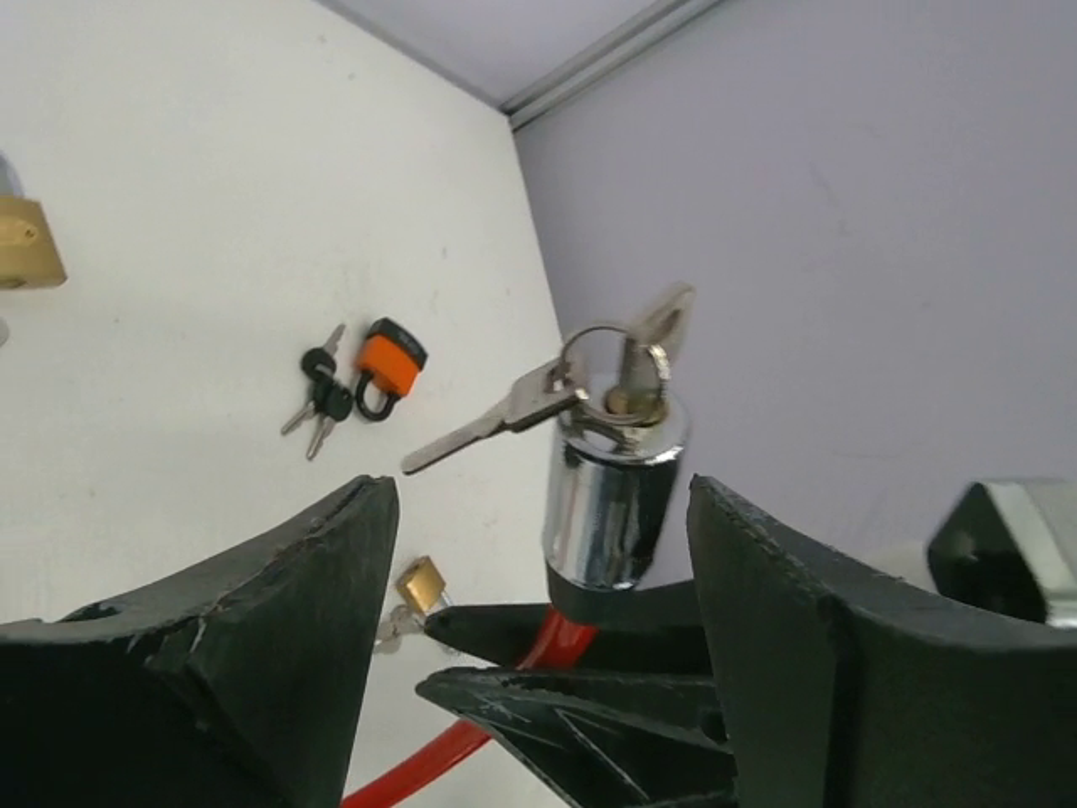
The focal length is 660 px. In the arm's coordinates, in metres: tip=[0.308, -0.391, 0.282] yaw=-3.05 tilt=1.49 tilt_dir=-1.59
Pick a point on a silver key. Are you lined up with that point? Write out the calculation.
Silver key: at (648, 337)
Going straight down, the gripper lands at: (43, 634)
Error right in the image ≈ -0.030 m, after correcting for the viewing angle (in raw pixels, the point is right of the landing spot)
Error up in the image ≈ 0.006 m
Image right, in the arm's axes = (cos(yaw), sin(yaw)) = (cos(-3.05), sin(-3.05)) = (-0.996, -0.091)
Image up, in the arm's axes = (-sin(yaw), cos(yaw)) = (0.091, -0.996)
Move = error right * image right + error up * image up = -0.030 * (-0.996, -0.091) + 0.006 * (0.091, -0.996) = (0.030, -0.003) m
Target = tip + move = (0.308, -0.391) + (0.030, -0.003) = (0.338, -0.394) m
Length of the move = sqrt(0.030^2 + (-0.003)^2) = 0.030 m
Lined up (within 0.02 m)? 0.030 >= 0.02, so no
